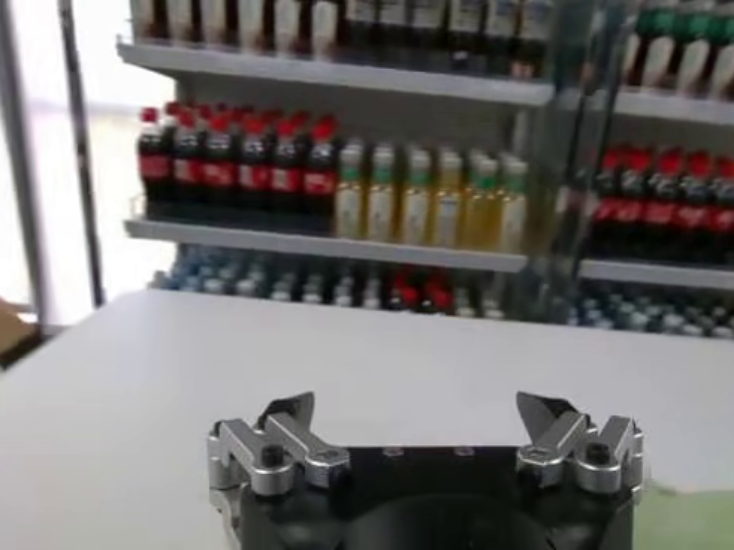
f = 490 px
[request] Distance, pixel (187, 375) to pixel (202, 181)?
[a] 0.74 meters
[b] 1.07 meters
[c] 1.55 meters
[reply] a
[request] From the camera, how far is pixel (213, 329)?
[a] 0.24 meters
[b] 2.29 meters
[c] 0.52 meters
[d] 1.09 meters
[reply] c
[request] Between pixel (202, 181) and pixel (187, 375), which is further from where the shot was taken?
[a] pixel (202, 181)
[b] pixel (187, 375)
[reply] a
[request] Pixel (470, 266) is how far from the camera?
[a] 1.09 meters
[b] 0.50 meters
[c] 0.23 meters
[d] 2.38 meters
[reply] a
